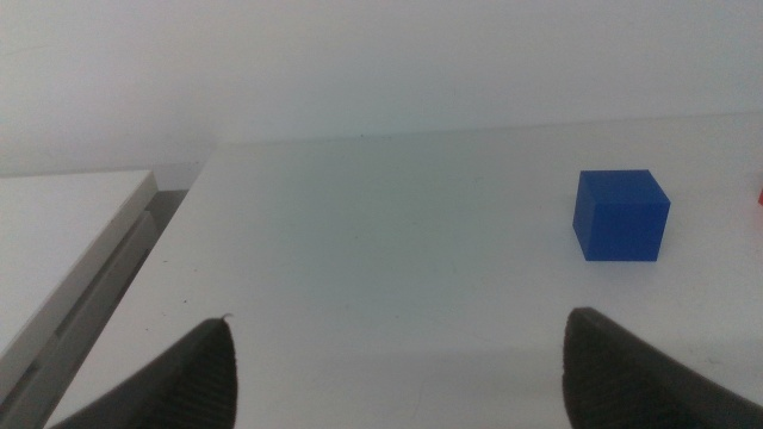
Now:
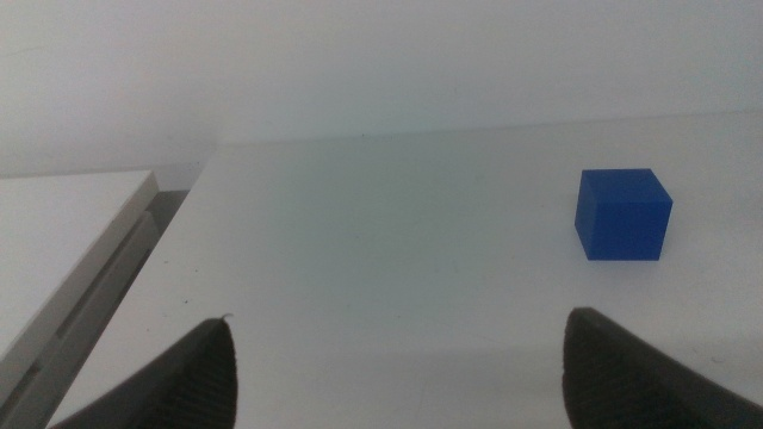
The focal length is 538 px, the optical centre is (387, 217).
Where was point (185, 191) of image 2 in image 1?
[184, 191]
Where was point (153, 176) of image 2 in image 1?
[152, 176]
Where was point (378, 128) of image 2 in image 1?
[377, 128]
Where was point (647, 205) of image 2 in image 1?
[645, 206]
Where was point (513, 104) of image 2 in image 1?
[512, 105]
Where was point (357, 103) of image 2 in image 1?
[356, 103]
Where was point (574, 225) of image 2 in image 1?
[572, 226]
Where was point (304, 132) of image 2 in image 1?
[303, 132]
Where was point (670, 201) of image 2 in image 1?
[668, 203]
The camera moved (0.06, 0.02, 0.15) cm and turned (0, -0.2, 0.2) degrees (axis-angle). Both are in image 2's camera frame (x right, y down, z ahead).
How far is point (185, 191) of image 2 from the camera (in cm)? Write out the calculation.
In image 1: (184, 191)
Lens distortion: small
Corrected for the turn = (184, 191) rotated by (0, 0.2, -0.2) degrees = (186, 192)
Parallax in x = 186 − 185 = 1 px, too small to triangulate
Depth by eye ≈ 67.3 cm
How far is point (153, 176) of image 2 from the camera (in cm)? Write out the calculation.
In image 1: (152, 176)
Lens distortion: small
Corrected for the turn = (152, 176) rotated by (0, 0.2, -0.2) degrees = (154, 177)
Parallax in x = 154 − 153 = 1 px, too small to triangulate
Depth by eye ≈ 60.8 cm
